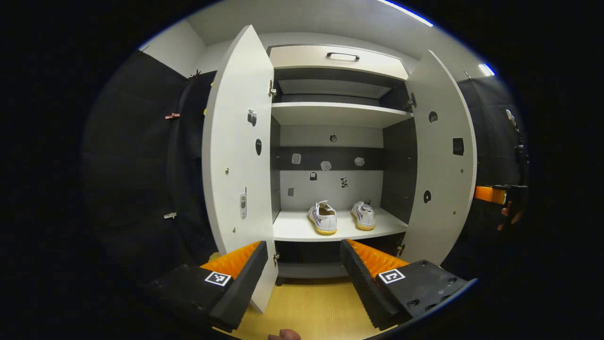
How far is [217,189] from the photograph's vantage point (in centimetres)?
17.0

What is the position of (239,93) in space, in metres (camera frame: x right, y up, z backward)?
(-0.106, 0.152, -0.210)

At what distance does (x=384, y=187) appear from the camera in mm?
636

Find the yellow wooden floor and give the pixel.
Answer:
(311, 307)

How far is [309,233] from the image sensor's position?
44.0 centimetres

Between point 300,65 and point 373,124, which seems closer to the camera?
point 300,65

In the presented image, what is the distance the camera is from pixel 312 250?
0.58 m

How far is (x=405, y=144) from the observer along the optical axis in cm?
46.3

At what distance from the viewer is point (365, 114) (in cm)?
46.1

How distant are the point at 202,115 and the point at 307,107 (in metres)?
0.75

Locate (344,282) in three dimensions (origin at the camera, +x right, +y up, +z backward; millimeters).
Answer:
(185, -545, -466)

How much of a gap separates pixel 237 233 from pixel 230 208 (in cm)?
5.5

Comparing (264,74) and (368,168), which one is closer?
(264,74)

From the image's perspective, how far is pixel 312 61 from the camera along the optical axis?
0.38 meters

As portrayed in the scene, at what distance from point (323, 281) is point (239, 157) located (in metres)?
0.66

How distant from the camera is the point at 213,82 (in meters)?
0.15

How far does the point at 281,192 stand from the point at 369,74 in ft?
2.21

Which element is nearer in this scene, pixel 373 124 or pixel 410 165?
pixel 410 165
